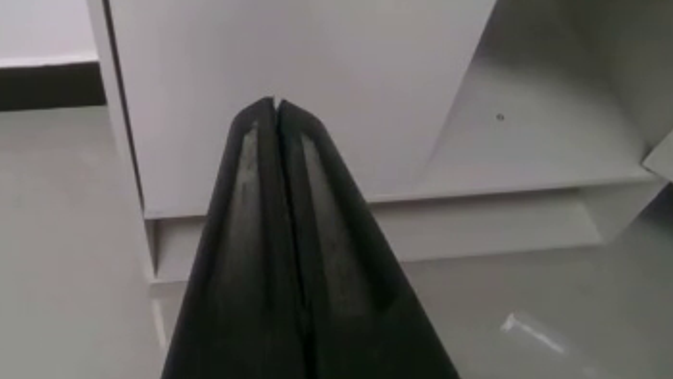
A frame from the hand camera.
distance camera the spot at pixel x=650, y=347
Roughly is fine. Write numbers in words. Fifty-nine centimetres.
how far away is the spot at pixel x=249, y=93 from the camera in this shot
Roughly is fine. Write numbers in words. Thirty-five centimetres.
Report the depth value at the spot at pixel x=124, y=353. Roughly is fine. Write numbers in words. Fifty centimetres.
